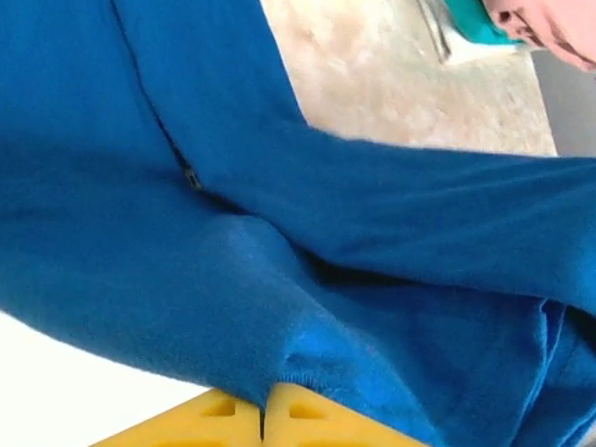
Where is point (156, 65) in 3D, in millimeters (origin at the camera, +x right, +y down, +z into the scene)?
(-77, -86, 289)

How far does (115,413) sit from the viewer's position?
249mm

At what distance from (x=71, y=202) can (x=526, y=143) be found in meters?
0.508

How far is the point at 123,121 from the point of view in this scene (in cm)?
27.5

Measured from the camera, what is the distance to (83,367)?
9.60 inches

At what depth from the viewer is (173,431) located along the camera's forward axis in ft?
0.238

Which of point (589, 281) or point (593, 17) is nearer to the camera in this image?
point (589, 281)

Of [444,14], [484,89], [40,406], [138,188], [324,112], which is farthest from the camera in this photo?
[484,89]

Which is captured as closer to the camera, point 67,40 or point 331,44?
point 67,40

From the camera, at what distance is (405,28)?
49.6 centimetres

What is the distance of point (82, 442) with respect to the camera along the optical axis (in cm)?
23.6

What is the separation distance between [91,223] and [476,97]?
0.434 meters

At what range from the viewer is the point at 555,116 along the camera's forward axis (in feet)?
2.232

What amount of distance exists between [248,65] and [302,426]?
284mm

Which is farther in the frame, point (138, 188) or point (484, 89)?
point (484, 89)

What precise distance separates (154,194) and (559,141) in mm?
566

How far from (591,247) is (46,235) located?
0.195 meters

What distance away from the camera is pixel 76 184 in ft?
0.806

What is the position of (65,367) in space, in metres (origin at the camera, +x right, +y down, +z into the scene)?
(-0.105, 0.065, 0.239)

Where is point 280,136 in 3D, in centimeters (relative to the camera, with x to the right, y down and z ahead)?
(-1.1, -5.2, 32.4)

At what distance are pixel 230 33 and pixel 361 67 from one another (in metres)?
0.145

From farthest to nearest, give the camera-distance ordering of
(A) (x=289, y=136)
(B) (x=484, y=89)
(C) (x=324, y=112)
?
(B) (x=484, y=89) > (C) (x=324, y=112) > (A) (x=289, y=136)

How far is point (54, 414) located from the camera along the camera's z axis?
0.231m
